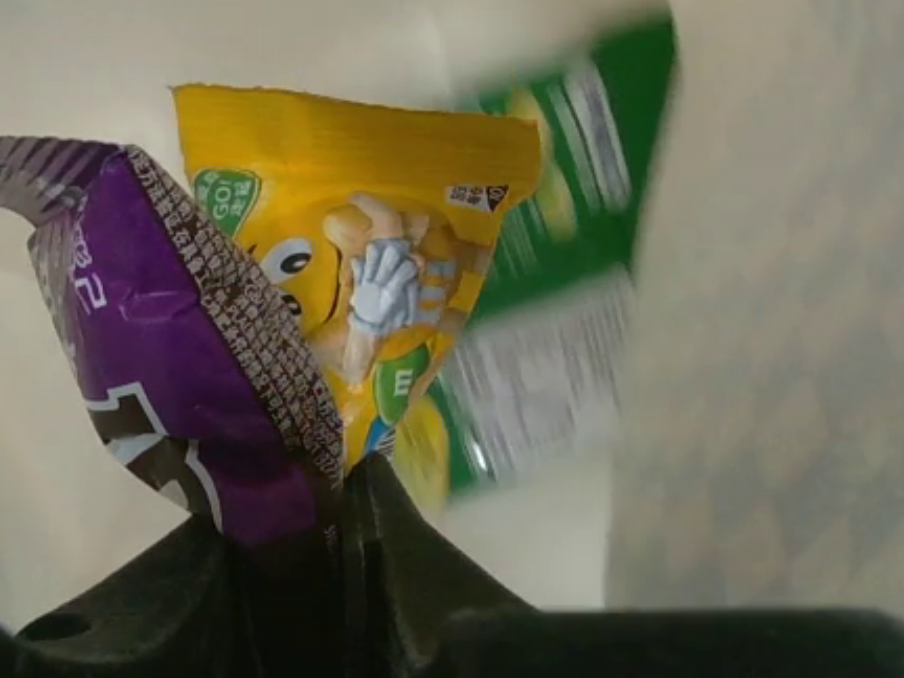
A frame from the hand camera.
A pointer held at the yellow packet at [365, 256] should indicate the purple packet at [168, 363]. Which way in the image does it aim horizontally, right or left? Answer in JSON.
Answer: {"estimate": "left"}
Suppose the purple packet at [168, 363] is moved to where the yellow packet at [365, 256] now sits. Which way does it go in the image, left or right? Answer in JSON.
Answer: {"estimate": "right"}
Suppose the photo is turned upside down. Does the purple packet at [168, 363] end up nearer the bottom than the yellow packet at [365, 256]? Answer in JSON.
Answer: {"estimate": "no"}
